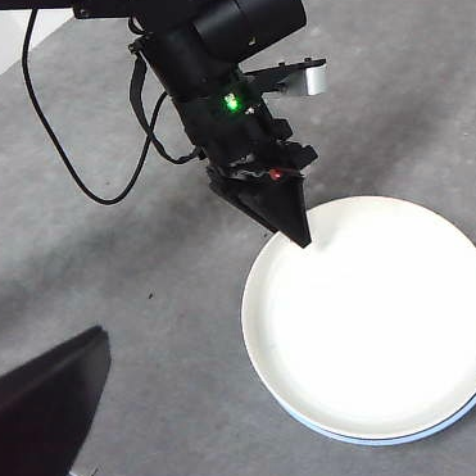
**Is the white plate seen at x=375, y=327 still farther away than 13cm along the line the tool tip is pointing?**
Yes

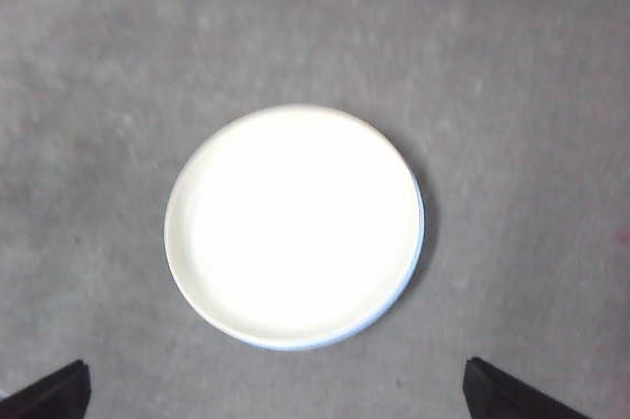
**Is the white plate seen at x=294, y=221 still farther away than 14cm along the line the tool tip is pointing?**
Yes

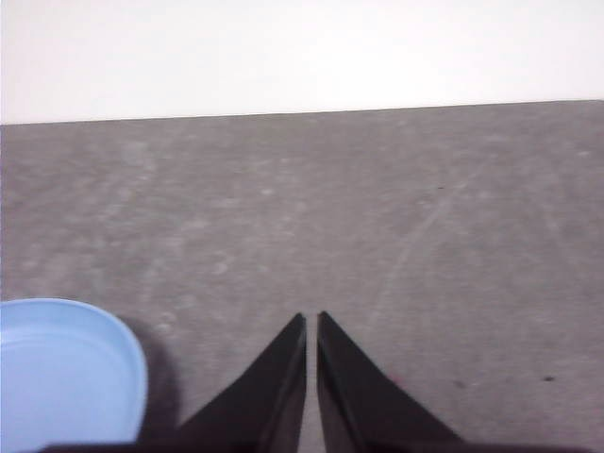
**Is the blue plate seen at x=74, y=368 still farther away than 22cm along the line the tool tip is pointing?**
No

